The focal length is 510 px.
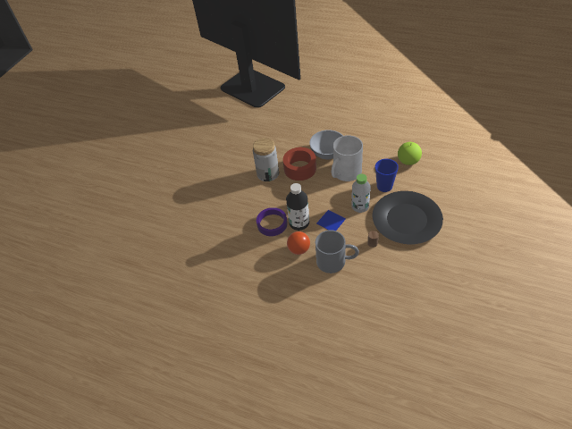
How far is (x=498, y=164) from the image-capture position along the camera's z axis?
1.623 meters

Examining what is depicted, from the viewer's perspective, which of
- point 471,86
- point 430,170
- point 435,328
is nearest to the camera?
point 435,328

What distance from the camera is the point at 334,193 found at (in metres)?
1.600

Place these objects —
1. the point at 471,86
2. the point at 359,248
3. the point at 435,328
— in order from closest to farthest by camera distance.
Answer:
the point at 435,328 < the point at 359,248 < the point at 471,86

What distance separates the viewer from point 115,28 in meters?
2.376

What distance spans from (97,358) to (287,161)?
806 millimetres

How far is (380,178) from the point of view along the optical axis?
1.538 m

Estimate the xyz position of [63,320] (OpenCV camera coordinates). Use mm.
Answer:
(-608, 290, 1387)

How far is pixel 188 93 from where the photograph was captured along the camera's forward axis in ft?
6.569

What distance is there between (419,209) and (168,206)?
0.786 meters

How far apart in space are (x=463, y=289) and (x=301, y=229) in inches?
19.00

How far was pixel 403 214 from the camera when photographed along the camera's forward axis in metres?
1.517

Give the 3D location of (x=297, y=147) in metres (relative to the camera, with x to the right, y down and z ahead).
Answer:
(0.037, -0.221, 1.679)

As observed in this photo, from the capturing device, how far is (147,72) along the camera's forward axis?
211.7cm

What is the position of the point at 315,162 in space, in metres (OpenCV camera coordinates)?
(0.097, -0.170, 1.648)

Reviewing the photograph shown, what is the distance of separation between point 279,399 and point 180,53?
157.2cm

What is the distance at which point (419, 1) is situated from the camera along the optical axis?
2302 millimetres

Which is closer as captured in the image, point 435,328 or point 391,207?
point 435,328

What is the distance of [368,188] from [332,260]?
259mm

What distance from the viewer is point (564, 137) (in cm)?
167.5

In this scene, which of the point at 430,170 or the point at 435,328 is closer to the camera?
the point at 435,328

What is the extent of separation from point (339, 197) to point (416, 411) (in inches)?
26.71
